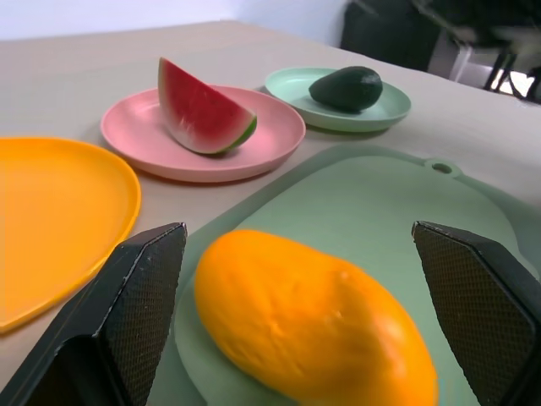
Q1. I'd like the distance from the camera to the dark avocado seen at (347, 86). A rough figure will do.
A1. 38 cm.

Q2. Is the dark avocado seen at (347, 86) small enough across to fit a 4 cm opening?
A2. No.

